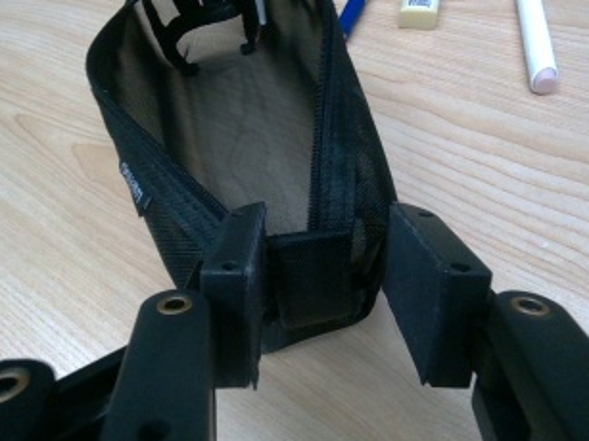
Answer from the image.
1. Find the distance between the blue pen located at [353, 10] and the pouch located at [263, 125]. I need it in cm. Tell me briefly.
Around 11 centimetres.
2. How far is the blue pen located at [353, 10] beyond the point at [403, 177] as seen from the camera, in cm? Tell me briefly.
7 centimetres, approximately.
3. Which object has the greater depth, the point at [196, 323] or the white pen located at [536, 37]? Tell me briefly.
The white pen located at [536, 37] is the farther one.
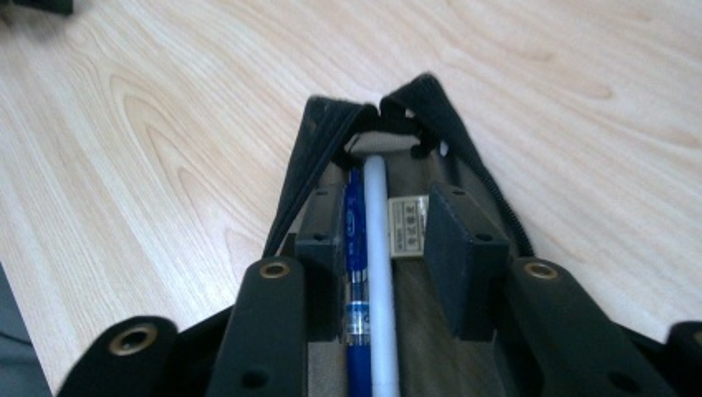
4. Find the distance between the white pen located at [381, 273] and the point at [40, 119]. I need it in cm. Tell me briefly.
Around 29 centimetres.
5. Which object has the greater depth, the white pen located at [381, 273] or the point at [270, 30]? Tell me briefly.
The point at [270, 30] is the farther one.
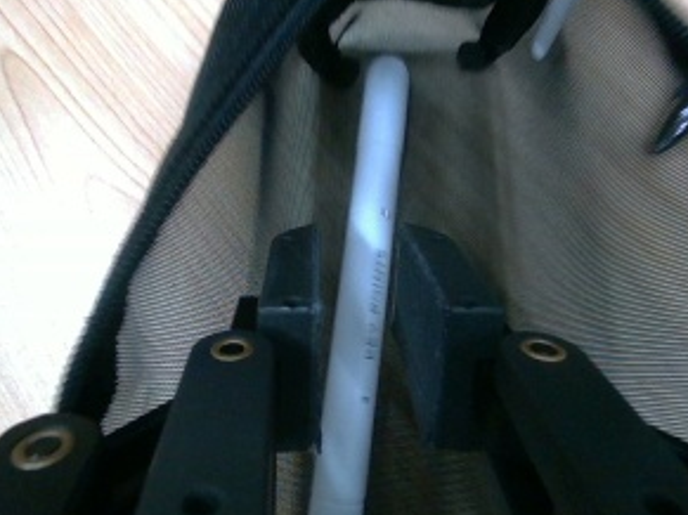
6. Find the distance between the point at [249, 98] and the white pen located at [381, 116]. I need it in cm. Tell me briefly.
Around 7 centimetres.
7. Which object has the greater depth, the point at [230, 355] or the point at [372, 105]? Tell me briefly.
The point at [372, 105] is the farther one.
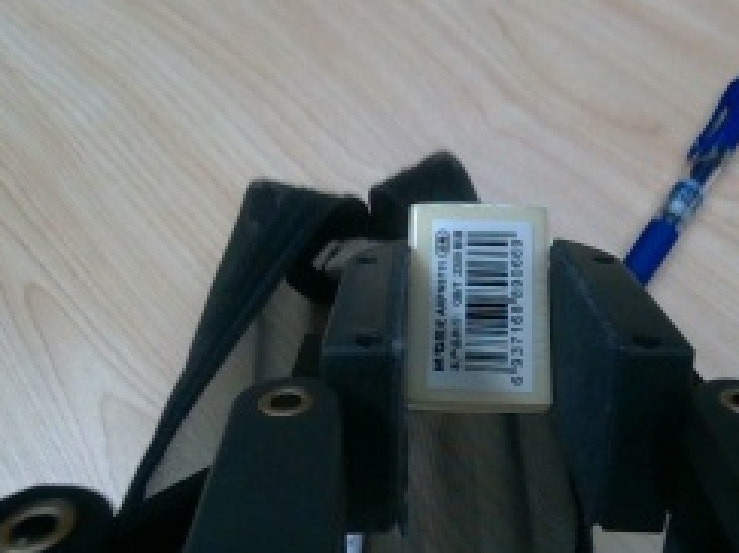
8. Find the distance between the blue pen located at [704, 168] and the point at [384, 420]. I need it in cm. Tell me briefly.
Around 21 centimetres.
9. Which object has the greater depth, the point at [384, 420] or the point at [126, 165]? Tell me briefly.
The point at [126, 165] is the farther one.
